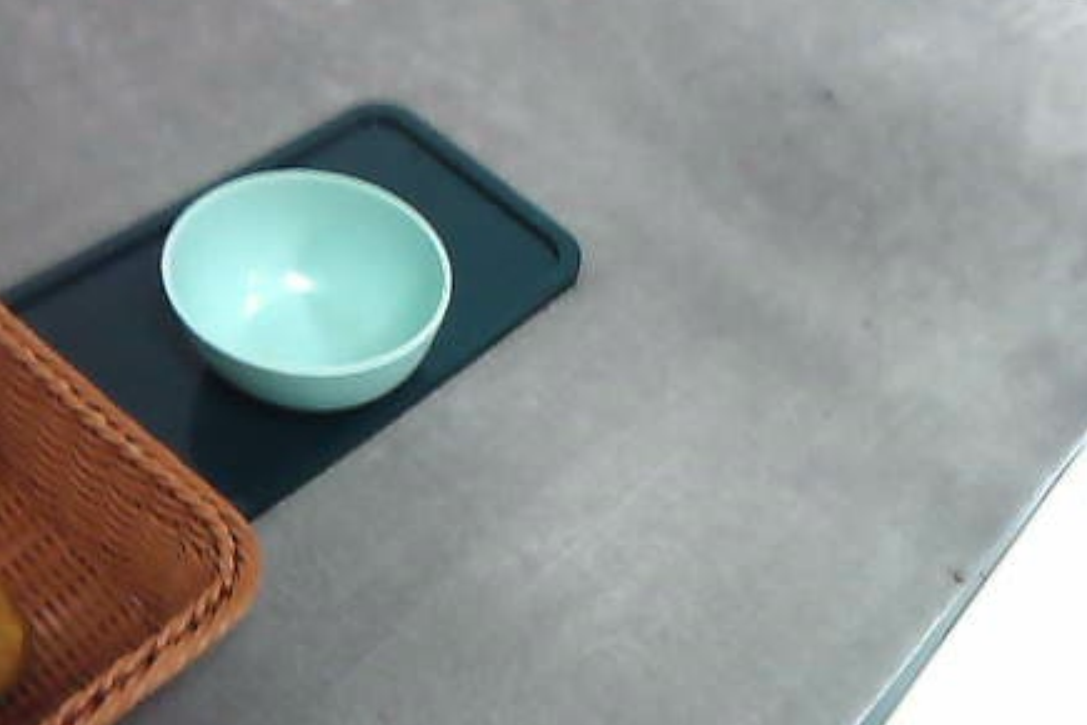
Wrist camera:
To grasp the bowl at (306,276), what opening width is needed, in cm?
12.0 centimetres

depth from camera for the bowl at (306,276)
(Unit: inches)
21.8 inches

